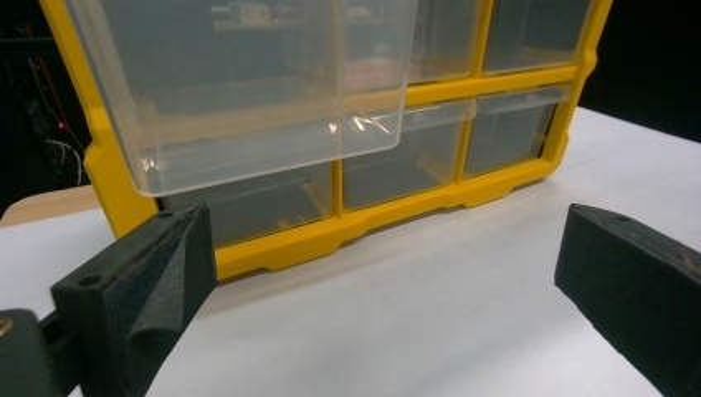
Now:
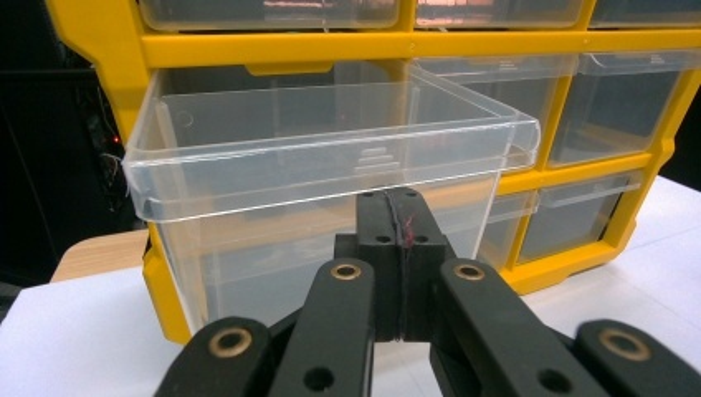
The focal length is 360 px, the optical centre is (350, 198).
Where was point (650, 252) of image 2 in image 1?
[584, 169]
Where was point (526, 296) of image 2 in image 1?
[473, 209]
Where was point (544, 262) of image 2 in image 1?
[489, 176]
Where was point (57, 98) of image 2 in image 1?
out of view
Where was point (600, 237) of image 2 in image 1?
[539, 154]
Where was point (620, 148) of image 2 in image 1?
[548, 59]
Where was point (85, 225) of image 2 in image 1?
hidden
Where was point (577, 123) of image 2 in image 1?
[506, 29]
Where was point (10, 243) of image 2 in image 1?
out of view
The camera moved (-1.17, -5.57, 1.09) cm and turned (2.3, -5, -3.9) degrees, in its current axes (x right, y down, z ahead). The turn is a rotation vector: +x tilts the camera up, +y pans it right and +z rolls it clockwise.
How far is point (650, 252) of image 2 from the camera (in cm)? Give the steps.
Same point in image 1: (584, 169)
Lens distortion: small
With the camera's turn undone = (584, 169) rotated by (-2.3, 5, 3.9) degrees = (632, 200)
Parallax in y = 200 - 252 = -52 px
Pixels from centre = 200 - 198 = 2 px
Depth = (focal length · move down - pixels from centre · move ahead) / parallax = (360 · (-5.57) - 2 · 1.09) / (-52) = (-2005.2 - 2.18) / (-52) = -2007.38 / (-52) = 38.6 cm
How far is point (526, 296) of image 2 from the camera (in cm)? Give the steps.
Same point in image 1: (473, 209)
Lens distortion: small
With the camera's turn undone = (473, 209) rotated by (-2.3, 5, 3.9) degrees = (508, 234)
Parallax in y = 234 - 296 = -62 px
Pixels from centre = 234 - 198 = 36 px
Depth = (focal length · move down - pixels from centre · move ahead) / parallax = (360 · (-5.57) - 36 · 1.09) / (-62) = (-2005.2 - 39.24) / (-62) = -2044.44 / (-62) = 33.0 cm
